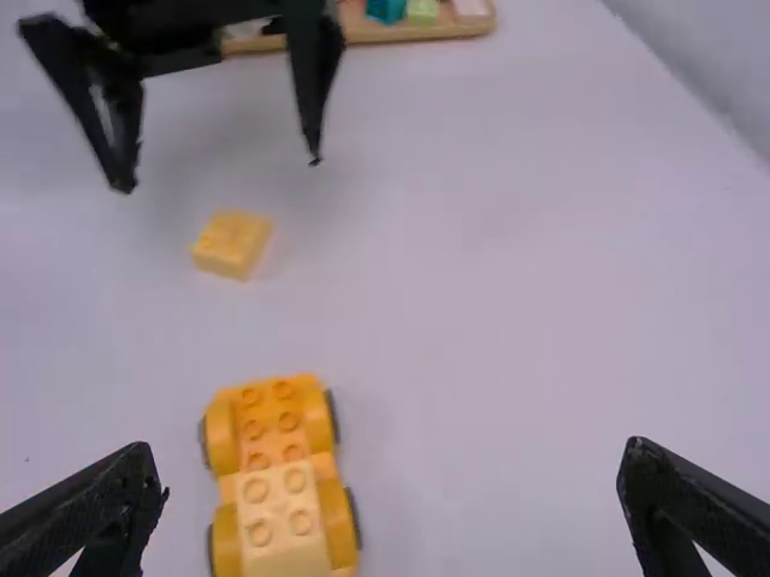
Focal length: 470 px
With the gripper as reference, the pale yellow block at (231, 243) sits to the left.
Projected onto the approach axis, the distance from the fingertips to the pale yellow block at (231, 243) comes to 19 centimetres.
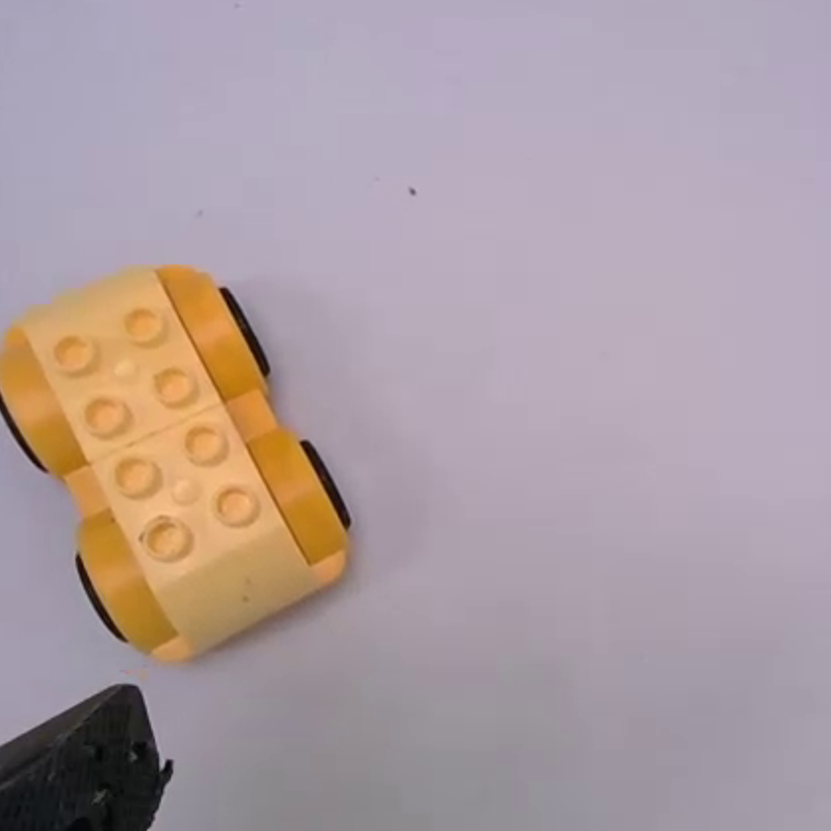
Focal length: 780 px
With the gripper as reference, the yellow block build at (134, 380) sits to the left.
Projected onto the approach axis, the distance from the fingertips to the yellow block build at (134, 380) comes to 9 centimetres.
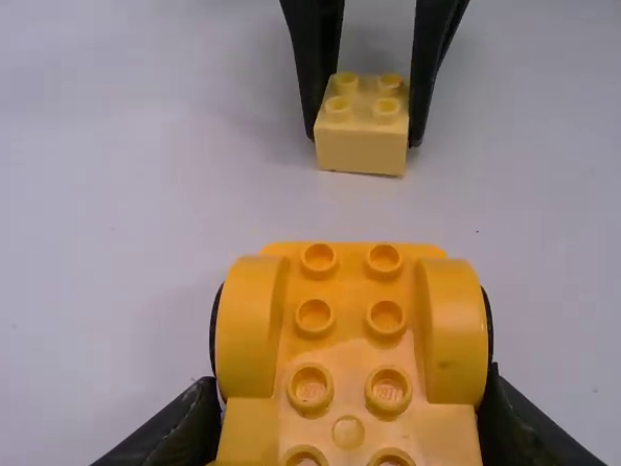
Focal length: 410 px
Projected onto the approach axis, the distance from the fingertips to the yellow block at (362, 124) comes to 7 centimetres.
